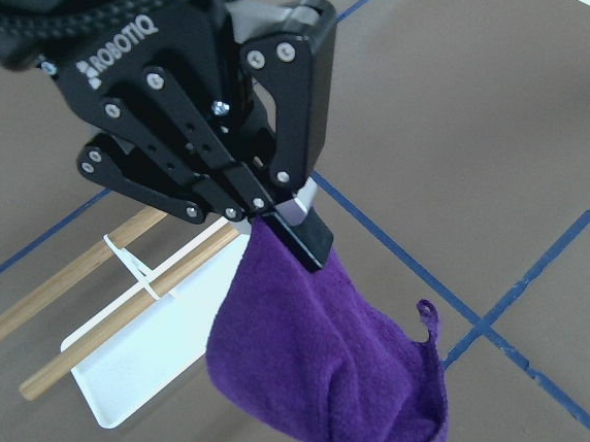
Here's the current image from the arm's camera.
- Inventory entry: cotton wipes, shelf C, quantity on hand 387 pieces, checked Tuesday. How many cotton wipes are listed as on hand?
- 387 pieces
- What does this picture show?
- A black robotic gripper is holding a piece of purple cloth above a brownish-grey surface.
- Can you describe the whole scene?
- A black robot gripper reaches in from the upper left and pinches a purple cloth that hangs down toward the bottom of the view. Behind it are a white object with a flat panel and two light wooden rods. They are on a brownish-grey surface marked with blue lines.
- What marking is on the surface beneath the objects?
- Crossing blue lines
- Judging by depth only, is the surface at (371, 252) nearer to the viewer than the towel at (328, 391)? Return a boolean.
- False
